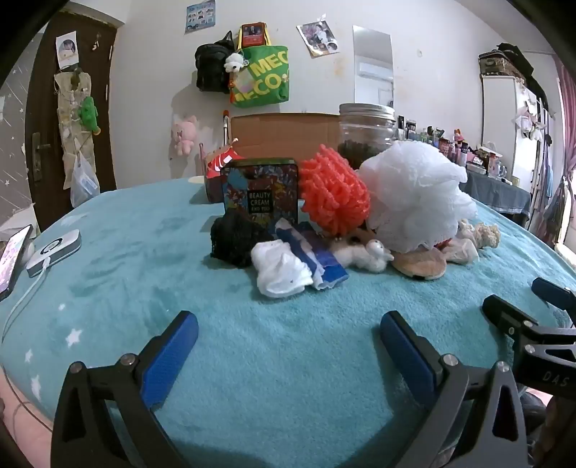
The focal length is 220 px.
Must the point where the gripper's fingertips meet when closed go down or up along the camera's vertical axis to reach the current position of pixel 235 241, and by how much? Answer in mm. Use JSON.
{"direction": "up", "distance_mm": 40}

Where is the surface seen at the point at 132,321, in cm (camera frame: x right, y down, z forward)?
(-9.4, 4.3, 10.4)

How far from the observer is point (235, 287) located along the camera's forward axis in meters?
0.14

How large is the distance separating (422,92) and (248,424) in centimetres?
187.3

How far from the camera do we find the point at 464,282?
0.14 meters

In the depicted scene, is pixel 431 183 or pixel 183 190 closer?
pixel 431 183

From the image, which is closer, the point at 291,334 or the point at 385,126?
the point at 291,334

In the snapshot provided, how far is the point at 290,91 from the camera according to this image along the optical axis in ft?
3.62

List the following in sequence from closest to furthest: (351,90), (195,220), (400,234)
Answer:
(400,234)
(195,220)
(351,90)

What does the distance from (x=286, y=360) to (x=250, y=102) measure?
1273 millimetres

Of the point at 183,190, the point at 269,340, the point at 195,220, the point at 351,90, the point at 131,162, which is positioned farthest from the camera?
the point at 131,162

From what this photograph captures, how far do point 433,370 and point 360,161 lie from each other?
0.18 meters

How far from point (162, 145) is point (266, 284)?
1.54 metres

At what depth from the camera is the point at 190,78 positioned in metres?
0.98

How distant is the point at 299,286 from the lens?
0.409 feet

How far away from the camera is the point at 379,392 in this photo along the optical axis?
7.4 cm

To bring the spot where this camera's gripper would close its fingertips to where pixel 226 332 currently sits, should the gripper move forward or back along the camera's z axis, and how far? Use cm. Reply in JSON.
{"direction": "back", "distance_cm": 2.5}

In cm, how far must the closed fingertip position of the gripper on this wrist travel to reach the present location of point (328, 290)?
2.7

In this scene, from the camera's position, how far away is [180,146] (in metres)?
1.12

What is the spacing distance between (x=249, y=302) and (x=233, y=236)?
1.81 inches

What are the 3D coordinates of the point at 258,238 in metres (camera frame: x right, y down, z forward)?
(-0.021, -0.008, 0.156)

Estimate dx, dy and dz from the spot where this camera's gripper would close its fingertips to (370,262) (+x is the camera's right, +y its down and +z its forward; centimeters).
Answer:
(5.8, -2.6, 1.8)

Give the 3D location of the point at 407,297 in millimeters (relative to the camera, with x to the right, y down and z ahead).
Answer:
(77, 31, 127)

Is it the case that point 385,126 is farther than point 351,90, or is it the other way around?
point 351,90

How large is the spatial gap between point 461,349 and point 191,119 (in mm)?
1511

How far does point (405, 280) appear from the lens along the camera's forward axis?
0.14 meters

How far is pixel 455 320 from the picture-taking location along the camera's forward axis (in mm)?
104
